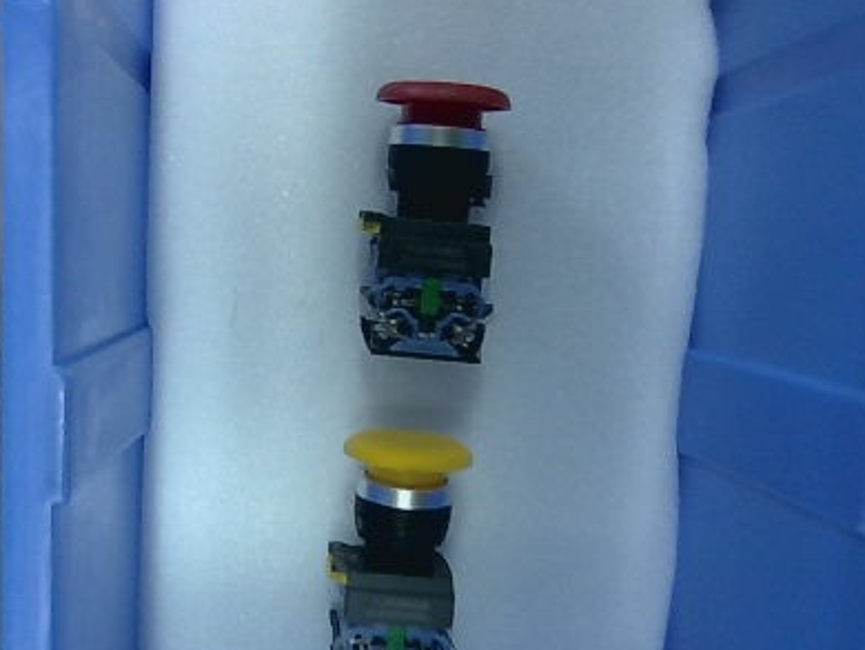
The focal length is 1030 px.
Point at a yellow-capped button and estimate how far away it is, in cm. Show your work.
Location: (400, 455)
Opposite edges: (353, 458), (471, 458)
Apparent span = 471 − 353 = 118 px
True span ≈ 3.4 cm
Depth = focal length × true span ÷ apparent span = 1030 × 3.4 ÷ 118 = 29.7 cm
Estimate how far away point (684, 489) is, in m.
0.321
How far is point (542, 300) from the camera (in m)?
0.320
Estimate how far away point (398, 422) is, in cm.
32.5
